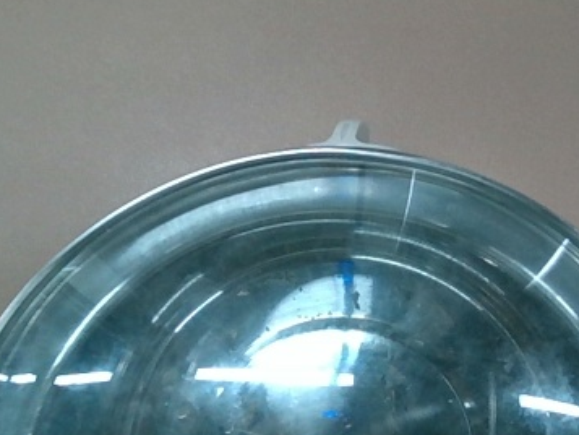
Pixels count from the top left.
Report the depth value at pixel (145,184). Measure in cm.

34 cm

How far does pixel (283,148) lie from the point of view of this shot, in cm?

34 cm

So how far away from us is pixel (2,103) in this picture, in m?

0.36 m

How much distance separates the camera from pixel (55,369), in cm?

19 cm

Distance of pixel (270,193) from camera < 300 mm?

yes

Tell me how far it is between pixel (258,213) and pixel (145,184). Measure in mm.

166 mm

